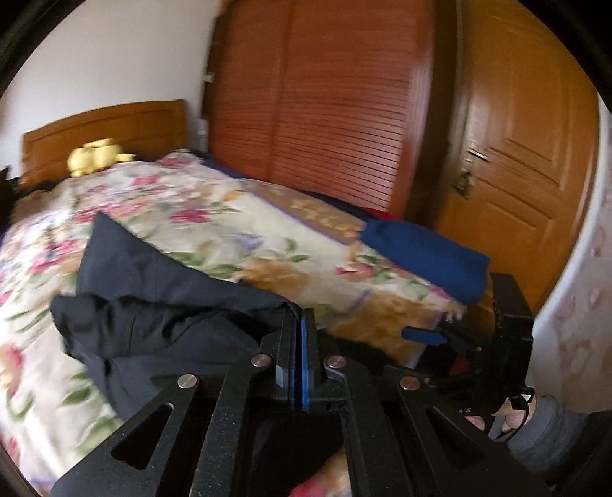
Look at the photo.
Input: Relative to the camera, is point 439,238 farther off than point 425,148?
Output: no
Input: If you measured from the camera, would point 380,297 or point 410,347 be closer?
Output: point 410,347
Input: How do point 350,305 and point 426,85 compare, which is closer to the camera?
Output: point 350,305
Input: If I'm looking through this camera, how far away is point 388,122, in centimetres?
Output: 64.1 cm
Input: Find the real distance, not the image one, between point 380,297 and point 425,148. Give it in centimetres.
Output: 57.0 cm
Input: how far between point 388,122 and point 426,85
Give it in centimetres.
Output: 19.2 cm
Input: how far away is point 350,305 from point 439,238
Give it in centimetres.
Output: 34.1 cm
